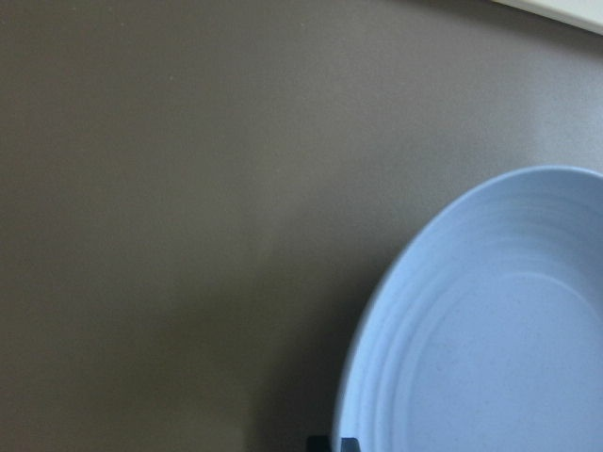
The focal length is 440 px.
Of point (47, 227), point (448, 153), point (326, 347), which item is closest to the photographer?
point (47, 227)

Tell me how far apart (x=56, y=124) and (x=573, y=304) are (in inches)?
9.64

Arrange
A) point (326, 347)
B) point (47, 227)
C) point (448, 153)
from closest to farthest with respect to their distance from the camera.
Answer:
point (47, 227) → point (326, 347) → point (448, 153)

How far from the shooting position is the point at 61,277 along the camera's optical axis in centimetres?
16.3

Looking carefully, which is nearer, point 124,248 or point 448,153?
point 124,248

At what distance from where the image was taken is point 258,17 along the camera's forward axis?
202 mm

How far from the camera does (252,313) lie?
18.2 cm

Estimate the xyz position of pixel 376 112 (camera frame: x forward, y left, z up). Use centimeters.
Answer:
(21.3, -3.6, 5.6)

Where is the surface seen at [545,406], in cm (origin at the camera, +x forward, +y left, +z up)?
(20.3, -11.3, -8.3)

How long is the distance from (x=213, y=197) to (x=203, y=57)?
62 millimetres

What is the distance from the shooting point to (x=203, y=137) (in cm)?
18.7

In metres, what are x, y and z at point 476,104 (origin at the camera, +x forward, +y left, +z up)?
(0.231, -0.092, 0.065)

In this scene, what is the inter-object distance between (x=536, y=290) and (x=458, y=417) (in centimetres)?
7.0

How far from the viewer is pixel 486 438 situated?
192mm

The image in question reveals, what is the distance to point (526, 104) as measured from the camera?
241mm

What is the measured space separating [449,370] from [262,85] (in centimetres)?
15.0

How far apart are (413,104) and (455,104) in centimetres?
2.5

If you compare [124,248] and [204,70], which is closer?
[124,248]

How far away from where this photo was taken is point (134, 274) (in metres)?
0.171

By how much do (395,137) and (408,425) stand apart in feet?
0.427

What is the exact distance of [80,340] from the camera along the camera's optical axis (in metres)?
0.162

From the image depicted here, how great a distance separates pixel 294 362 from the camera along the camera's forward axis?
0.184 m
